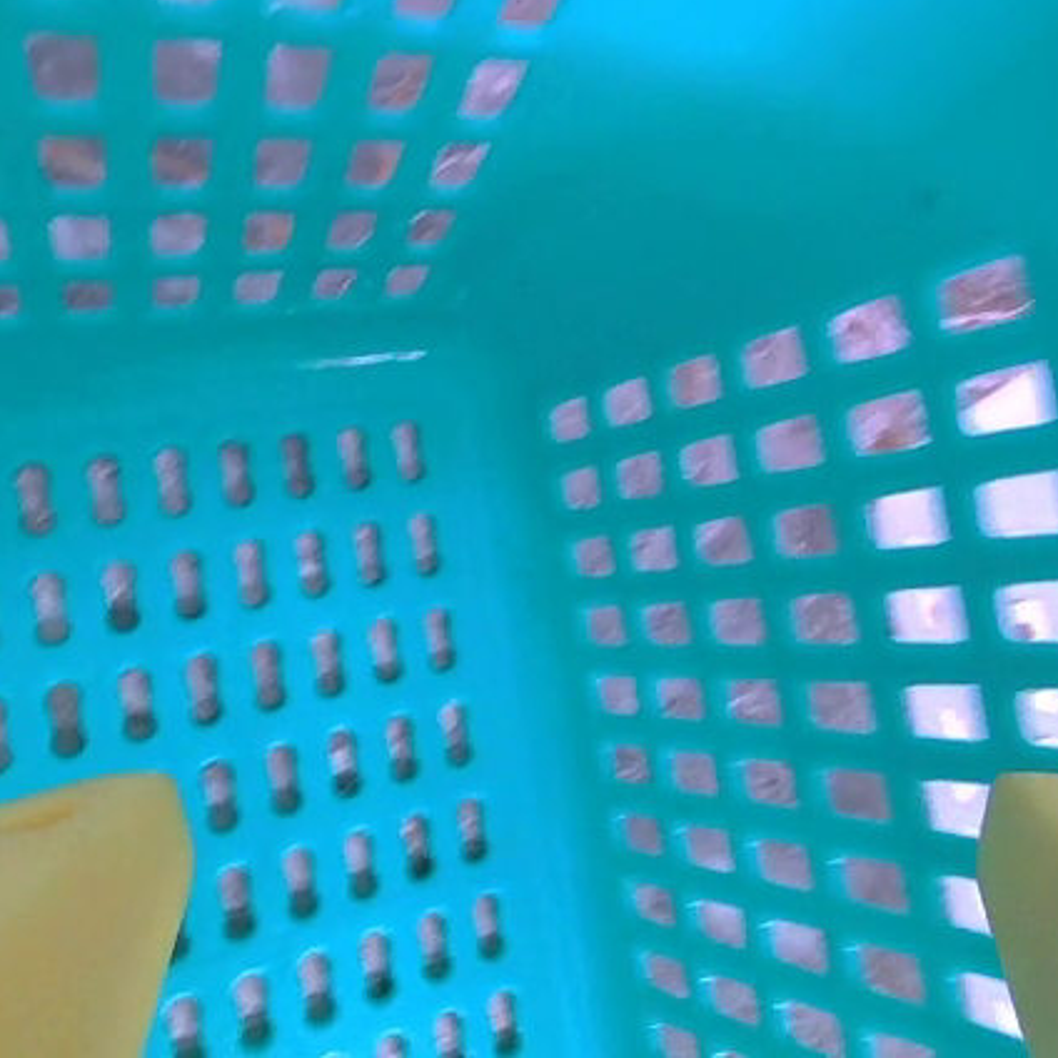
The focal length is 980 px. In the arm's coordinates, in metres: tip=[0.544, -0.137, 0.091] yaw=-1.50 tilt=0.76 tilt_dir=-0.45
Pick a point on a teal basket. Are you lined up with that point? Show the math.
Teal basket: pixel (575, 383)
Where the gripper would land if it went straight down: (401, 759)
Offset right in the picture ≈ 0.019 m
Offset up in the picture ≈ 0.057 m
Picture right, in the arm's axes = (cos(yaw), sin(yaw)) = (cos(-1.50), sin(-1.50)) = (0.071, -0.997)
Picture up, in the arm's axes = (-sin(yaw), cos(yaw)) = (0.997, 0.071)
Move = offset right × picture right + offset up × picture up = 0.019 × (0.071, -0.997) + 0.057 × (0.997, 0.071) = (0.058, -0.015) m
New position = tip + move = (0.544, -0.137) + (0.058, -0.015) = (0.602, -0.152) m
Length of the move = √(0.058² + (-0.015)²) = 0.060 m
Lined up (within 0.02 m)? 0.060 ≥ 0.02, so no
